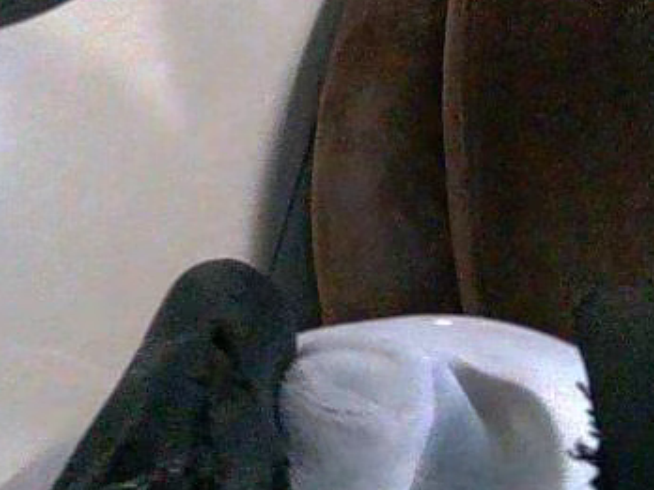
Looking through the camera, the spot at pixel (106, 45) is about 18.2 inches away.
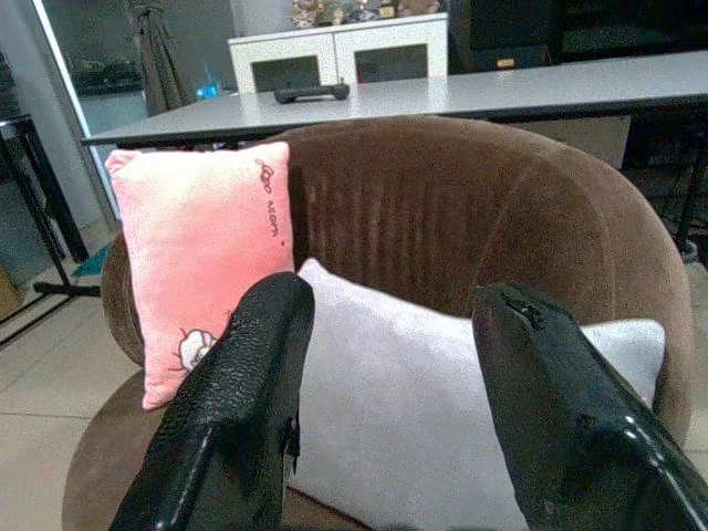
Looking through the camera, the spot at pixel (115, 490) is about 22.3 inches away.
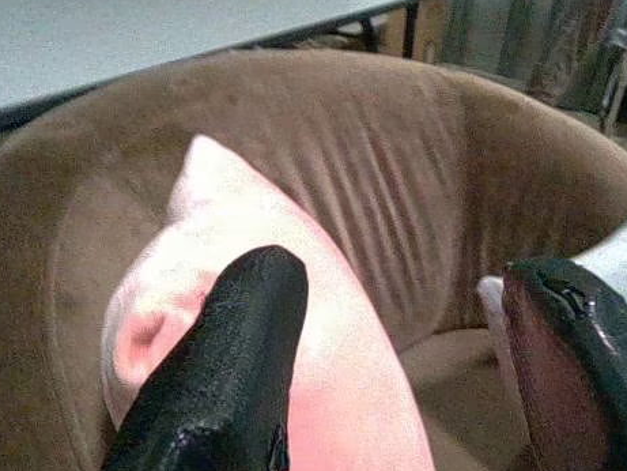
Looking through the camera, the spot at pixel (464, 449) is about 22.0 inches away.
